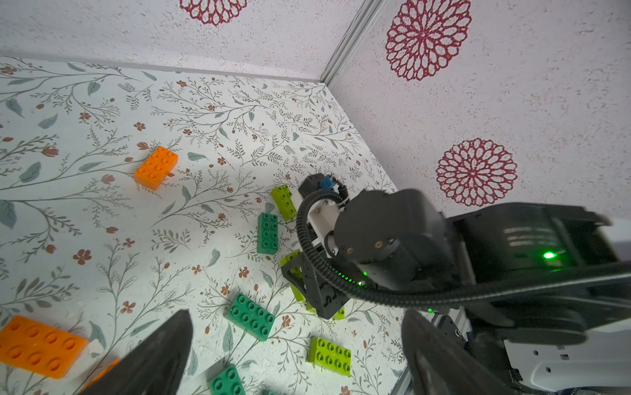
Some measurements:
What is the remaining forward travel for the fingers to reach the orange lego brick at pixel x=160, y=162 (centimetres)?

27.0cm

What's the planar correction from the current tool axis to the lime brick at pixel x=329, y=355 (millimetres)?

44mm to the right, 260mm down

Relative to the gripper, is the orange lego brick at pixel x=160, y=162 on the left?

yes

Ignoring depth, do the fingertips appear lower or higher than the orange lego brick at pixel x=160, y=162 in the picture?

lower

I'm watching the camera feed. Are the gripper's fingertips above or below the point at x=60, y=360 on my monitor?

above

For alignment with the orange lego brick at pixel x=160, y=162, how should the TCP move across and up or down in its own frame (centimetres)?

21.8cm to the left, 2.6cm down

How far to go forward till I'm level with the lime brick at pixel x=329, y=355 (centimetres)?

13.0cm

